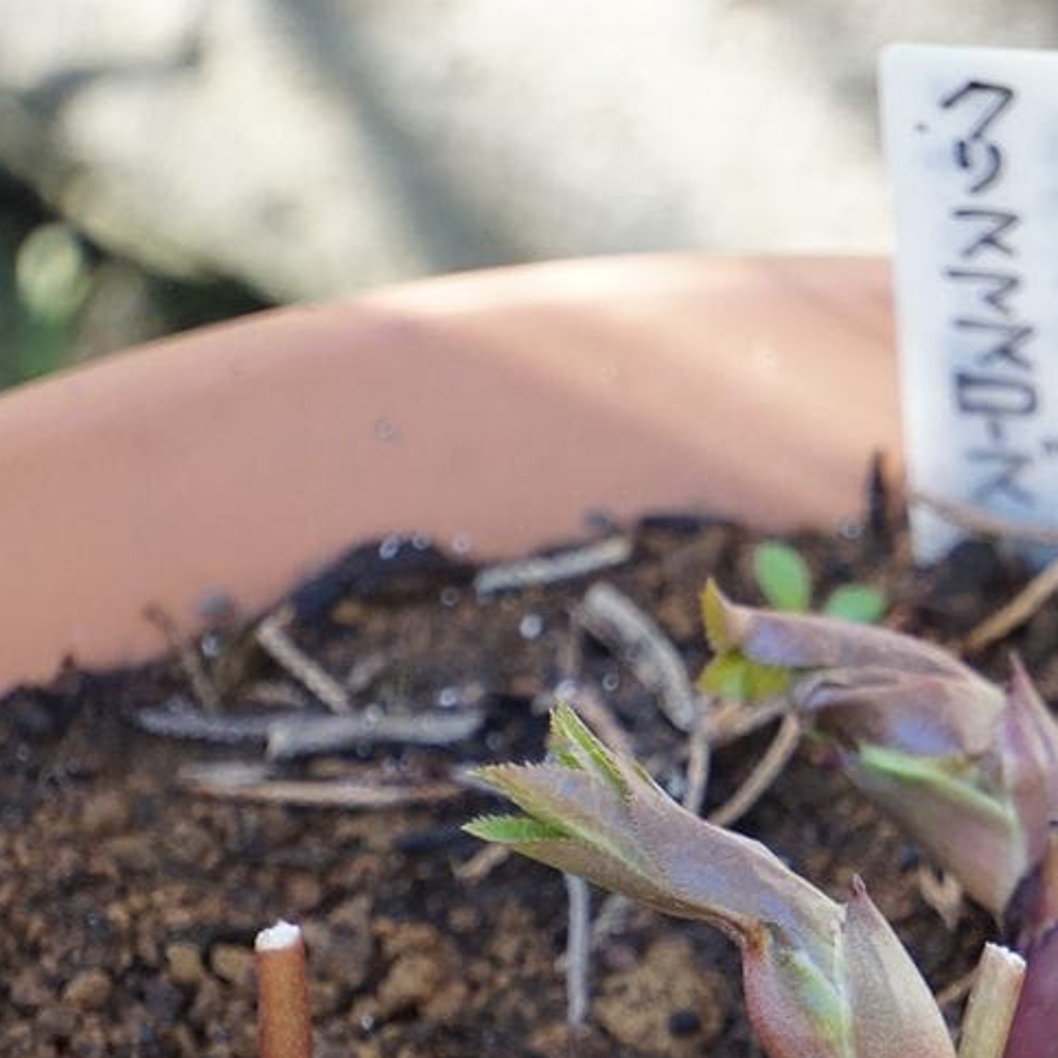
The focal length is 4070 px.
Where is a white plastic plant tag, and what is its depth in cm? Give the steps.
Position in the image: (1008, 290)
Opposite edges: (982, 53), (1041, 526)
Size in the image = √((1041 - 982)² + (526 - 53)²) = 477 px
Physical size ≈ 4.8 cm
Depth = focal length × physical size / size in the image = 4070 × 4.8 / 477 = 41.0 cm
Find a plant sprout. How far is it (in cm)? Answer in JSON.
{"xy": [813, 1039], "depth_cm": 32.1}
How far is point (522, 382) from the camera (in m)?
0.425
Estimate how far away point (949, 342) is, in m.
0.415
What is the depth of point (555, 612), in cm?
42.9
